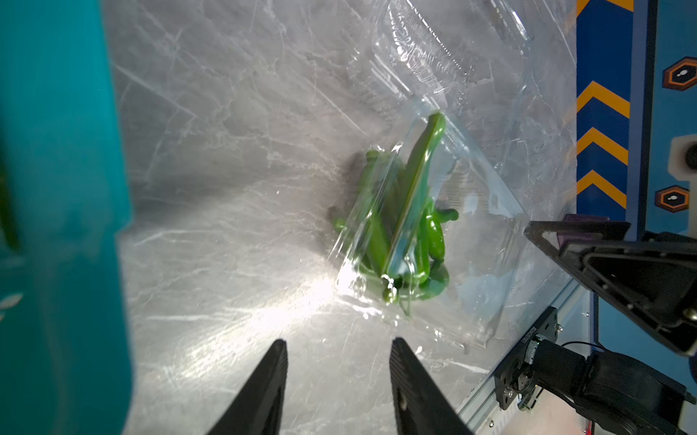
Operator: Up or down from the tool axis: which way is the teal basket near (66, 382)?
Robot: down
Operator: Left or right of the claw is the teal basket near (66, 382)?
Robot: left
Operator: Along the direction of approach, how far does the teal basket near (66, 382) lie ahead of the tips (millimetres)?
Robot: 12
